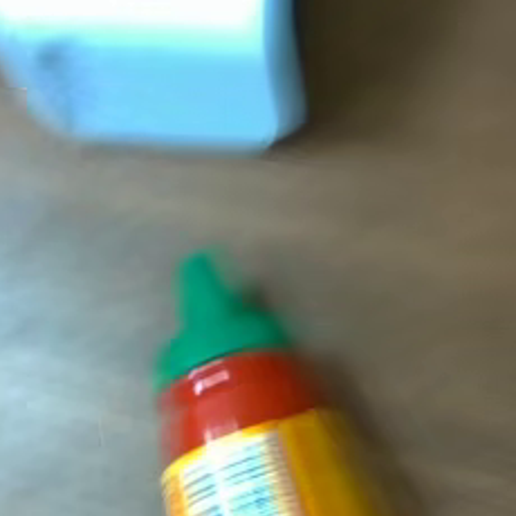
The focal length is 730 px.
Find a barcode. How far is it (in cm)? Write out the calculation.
Pixel: (236, 478)
Endpoints: (190, 515), (289, 494)
Apparent size = √((289 - 190)² + (515 - 494)²) = 101 px
Actual size ≈ 2.6 cm
Depth = focal length · actual size / apparent size = 730 · 2.6 / 101 = 18.8 cm
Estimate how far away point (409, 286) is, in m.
0.228
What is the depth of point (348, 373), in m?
0.225
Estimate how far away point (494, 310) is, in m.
0.222
